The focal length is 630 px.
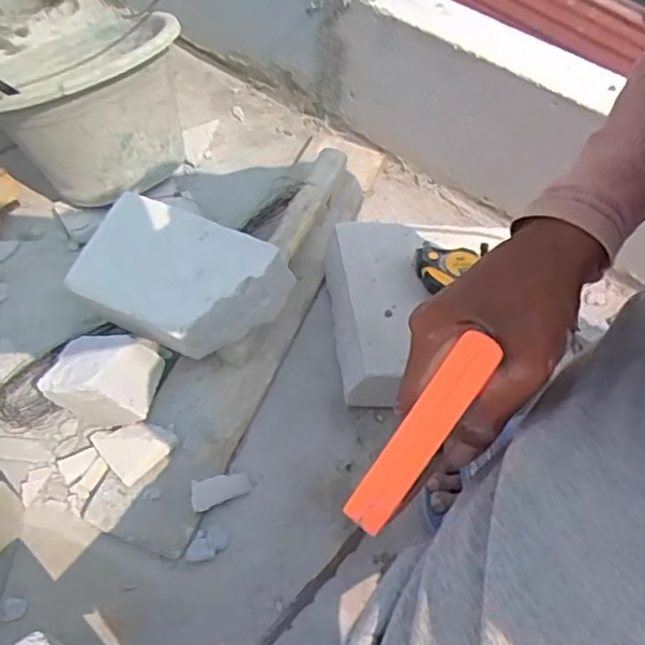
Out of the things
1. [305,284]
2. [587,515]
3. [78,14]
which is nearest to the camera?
[587,515]

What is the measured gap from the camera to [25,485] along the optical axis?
615mm

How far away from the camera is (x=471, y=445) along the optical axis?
0.34 meters

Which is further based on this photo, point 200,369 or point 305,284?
point 305,284

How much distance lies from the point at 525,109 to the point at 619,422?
0.57 meters

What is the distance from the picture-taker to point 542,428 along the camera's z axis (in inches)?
11.96

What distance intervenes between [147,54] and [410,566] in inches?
22.99

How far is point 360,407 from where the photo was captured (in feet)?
2.22

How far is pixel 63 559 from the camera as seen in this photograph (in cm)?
58.6

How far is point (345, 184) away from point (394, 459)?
551mm

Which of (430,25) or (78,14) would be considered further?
(78,14)

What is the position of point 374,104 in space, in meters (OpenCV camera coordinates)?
(0.069, -0.288, 0.832)

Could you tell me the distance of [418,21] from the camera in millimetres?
739

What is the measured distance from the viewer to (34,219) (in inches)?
31.51

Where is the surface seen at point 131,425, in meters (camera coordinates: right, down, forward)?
(-0.189, 0.102, 0.626)

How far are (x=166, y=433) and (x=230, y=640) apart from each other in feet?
0.64

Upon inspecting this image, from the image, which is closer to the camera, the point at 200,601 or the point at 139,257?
the point at 200,601

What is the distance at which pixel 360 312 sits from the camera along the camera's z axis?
65.6 centimetres

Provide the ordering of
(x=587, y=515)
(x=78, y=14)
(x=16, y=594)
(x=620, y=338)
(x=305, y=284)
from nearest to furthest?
(x=587, y=515) → (x=620, y=338) → (x=16, y=594) → (x=305, y=284) → (x=78, y=14)

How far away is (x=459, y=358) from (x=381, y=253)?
1.310ft

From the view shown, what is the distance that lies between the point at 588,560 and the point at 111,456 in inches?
18.41

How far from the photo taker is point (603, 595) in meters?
0.24

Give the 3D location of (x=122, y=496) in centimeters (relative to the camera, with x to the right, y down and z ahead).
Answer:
(-18.9, 16.5, 60.0)
